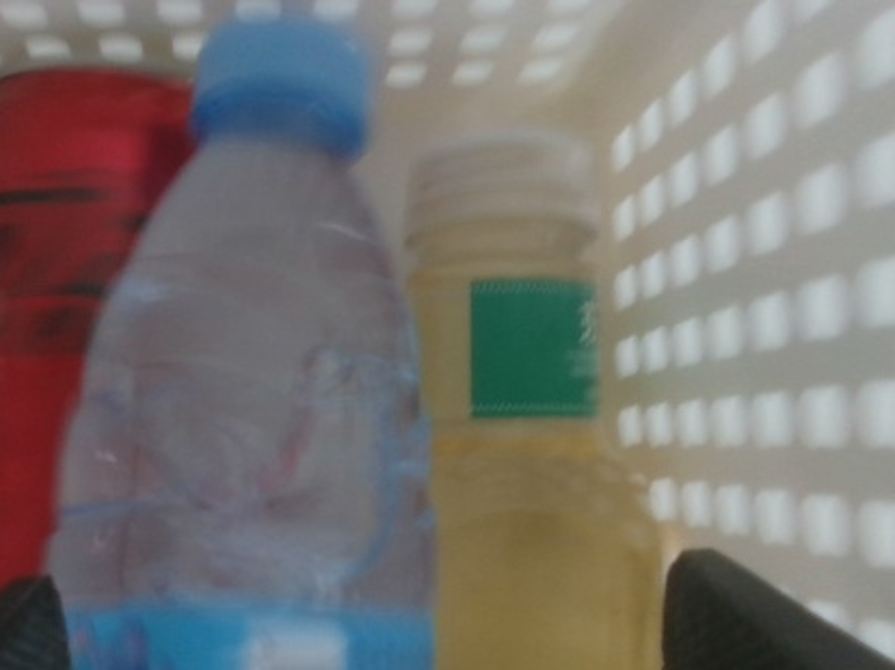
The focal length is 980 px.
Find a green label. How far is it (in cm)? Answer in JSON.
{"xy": [537, 364], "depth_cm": 19.3}
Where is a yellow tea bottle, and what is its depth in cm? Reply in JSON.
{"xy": [550, 560], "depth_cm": 18.5}
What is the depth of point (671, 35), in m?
0.201
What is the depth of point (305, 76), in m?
0.188
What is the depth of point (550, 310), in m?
0.196
